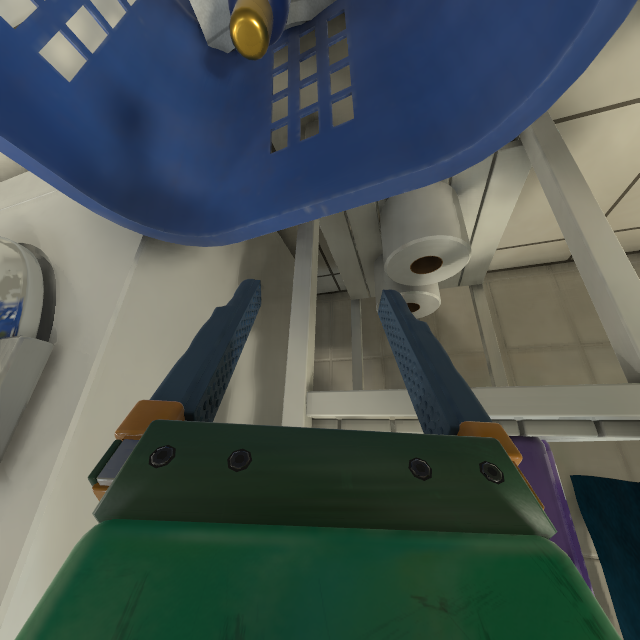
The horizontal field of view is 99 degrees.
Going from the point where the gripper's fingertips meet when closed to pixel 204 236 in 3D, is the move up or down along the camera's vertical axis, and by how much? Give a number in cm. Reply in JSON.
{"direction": "up", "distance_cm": 7.1}

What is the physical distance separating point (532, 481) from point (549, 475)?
0.015 meters

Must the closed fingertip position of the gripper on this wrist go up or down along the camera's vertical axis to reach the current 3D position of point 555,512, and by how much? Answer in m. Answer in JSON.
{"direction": "down", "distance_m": 0.147}

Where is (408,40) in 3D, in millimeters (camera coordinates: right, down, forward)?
(77, -243, 234)

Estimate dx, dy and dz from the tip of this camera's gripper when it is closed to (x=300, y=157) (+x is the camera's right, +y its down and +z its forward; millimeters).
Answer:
(-19, -139, 87)

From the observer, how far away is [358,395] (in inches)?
9.19

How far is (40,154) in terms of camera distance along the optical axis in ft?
0.677

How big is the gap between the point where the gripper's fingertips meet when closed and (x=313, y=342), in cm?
12.2

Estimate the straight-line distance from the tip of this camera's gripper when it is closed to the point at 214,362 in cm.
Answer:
8.7

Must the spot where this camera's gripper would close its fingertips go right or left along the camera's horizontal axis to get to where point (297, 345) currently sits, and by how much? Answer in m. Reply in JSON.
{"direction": "left", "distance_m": 0.023}

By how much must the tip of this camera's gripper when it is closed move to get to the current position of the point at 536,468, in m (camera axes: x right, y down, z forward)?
(0.157, 0.123, 0.029)

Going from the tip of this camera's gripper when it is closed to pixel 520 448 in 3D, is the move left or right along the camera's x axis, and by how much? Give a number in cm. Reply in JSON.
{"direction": "right", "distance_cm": 15.1}

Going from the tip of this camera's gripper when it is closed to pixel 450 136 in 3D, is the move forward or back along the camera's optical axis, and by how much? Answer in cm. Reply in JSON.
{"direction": "forward", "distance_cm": 2.8}

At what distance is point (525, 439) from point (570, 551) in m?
0.068

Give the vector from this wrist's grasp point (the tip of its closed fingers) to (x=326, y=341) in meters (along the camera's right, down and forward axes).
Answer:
(0.019, 0.081, 0.668)

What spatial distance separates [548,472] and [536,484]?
0.047 feet

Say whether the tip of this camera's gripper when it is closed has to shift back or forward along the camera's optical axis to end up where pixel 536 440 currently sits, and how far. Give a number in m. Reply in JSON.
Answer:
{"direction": "forward", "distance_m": 0.039}

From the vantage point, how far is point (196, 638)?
0.033m

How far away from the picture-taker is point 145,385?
0.271m

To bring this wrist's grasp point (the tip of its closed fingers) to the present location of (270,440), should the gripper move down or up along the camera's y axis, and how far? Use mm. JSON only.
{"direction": "down", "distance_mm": 41}
